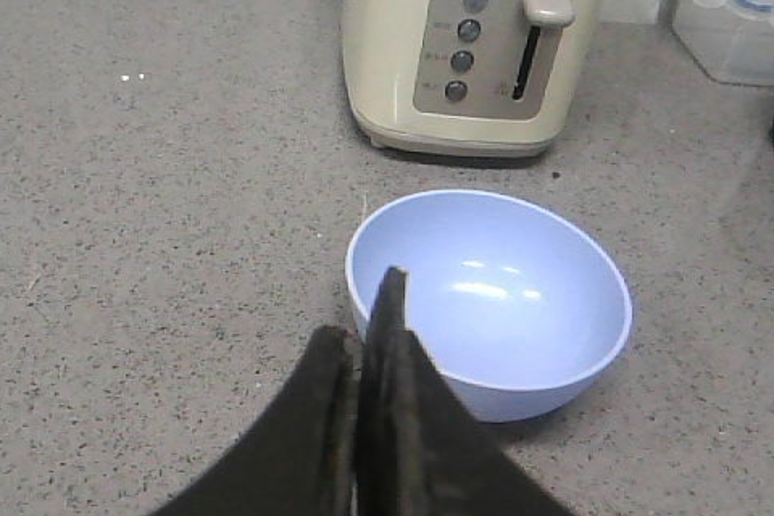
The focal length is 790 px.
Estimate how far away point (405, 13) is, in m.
0.471
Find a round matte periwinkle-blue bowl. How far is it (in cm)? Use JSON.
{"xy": [487, 302], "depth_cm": 42.7}
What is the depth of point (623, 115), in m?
0.625
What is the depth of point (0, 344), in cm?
38.0
